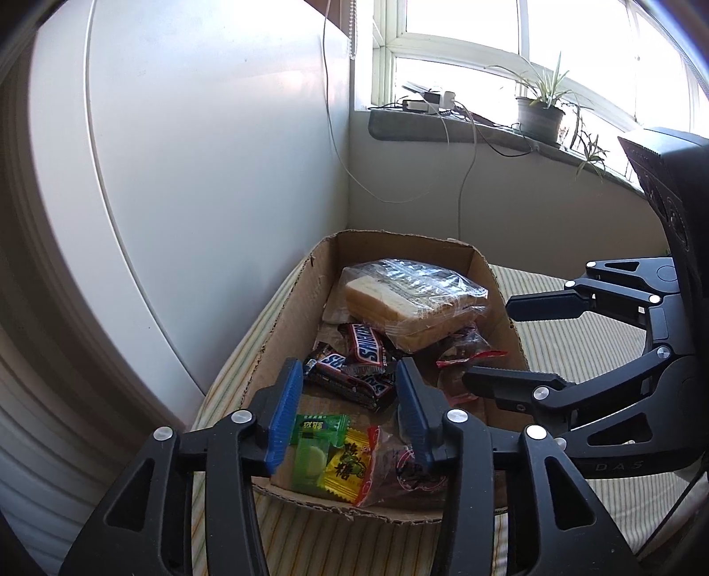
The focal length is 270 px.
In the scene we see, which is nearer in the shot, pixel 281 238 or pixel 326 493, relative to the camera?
pixel 326 493

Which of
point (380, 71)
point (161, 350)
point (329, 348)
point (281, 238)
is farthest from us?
point (380, 71)

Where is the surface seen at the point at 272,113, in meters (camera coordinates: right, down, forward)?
(-0.086, -0.203, 0.252)

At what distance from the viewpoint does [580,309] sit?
11.6 cm

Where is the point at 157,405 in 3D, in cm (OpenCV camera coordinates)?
(-13.7, 8.2, 14.7)

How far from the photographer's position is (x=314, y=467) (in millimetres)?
144

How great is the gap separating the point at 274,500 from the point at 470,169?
0.701 meters

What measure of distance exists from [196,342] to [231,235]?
0.105m

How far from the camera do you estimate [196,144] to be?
159mm

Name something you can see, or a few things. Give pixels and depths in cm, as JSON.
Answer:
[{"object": "bagged bread loaf", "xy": [412, 306], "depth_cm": 18.7}, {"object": "green candy", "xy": [317, 443], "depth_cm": 15.5}, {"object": "yellow candy", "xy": [350, 461], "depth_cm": 14.6}, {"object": "potted plant", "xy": [538, 118], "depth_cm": 45.4}, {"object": "cardboard box", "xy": [283, 328], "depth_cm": 18.6}]

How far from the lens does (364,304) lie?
8.60 inches

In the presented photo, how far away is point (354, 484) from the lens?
137 millimetres

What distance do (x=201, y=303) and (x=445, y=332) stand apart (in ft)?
0.658

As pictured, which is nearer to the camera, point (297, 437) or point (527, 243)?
point (297, 437)

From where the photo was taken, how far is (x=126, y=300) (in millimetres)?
120

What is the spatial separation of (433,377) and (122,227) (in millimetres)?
245

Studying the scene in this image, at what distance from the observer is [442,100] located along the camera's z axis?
540 millimetres

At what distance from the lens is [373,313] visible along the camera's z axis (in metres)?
0.211
